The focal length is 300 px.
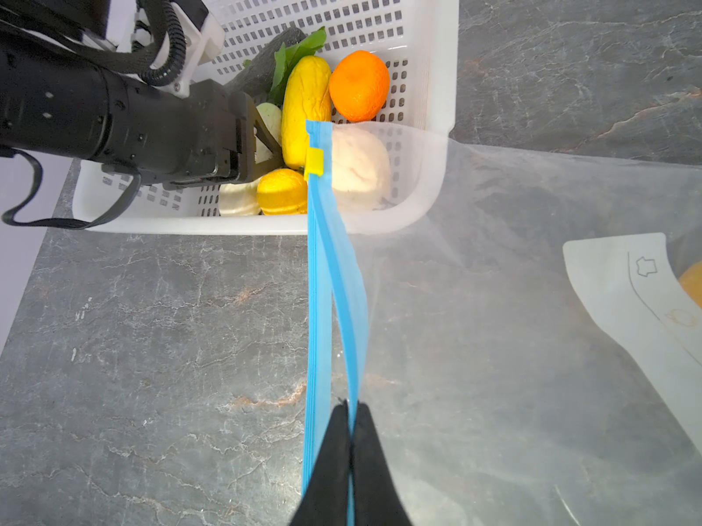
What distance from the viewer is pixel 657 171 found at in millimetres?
226

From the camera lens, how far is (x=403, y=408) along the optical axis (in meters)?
0.25

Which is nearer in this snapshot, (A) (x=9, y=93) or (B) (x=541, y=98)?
(A) (x=9, y=93)

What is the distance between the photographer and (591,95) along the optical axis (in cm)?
25.2

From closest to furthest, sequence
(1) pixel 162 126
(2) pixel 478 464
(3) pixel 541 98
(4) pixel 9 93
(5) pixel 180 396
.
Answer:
(4) pixel 9 93 → (1) pixel 162 126 → (2) pixel 478 464 → (3) pixel 541 98 → (5) pixel 180 396

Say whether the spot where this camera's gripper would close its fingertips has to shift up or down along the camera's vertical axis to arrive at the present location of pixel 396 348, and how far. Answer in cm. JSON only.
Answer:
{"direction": "down", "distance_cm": 2.2}

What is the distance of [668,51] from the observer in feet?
0.79

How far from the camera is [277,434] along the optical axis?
0.920 feet

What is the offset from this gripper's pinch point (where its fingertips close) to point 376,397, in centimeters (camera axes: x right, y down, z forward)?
(2.4, 6.1, 16.2)

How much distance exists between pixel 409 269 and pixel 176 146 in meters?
0.21

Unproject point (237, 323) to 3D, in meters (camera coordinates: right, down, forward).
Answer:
(-0.123, 0.061, 0.320)

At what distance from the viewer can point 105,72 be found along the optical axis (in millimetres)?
170

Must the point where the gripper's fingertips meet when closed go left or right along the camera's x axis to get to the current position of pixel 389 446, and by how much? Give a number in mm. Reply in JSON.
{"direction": "right", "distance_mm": 33}

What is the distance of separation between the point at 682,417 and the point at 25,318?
0.75 m

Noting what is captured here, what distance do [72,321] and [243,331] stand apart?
28.6cm

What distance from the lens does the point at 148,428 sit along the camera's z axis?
32.8 centimetres

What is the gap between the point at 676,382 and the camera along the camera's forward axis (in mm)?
199

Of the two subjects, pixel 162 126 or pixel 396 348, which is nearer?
pixel 162 126

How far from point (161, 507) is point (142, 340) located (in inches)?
6.51

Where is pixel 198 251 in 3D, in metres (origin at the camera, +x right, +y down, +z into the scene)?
(-0.187, -0.014, 0.359)

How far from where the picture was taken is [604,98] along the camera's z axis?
0.814ft

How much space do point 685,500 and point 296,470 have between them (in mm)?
269

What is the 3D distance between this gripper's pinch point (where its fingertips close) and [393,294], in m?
0.18

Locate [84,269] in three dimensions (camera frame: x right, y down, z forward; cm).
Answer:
(-38.5, 0.8, 42.2)

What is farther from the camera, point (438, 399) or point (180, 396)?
point (180, 396)

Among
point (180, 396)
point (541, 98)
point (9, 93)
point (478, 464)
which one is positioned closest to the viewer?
point (9, 93)

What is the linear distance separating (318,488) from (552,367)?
226mm
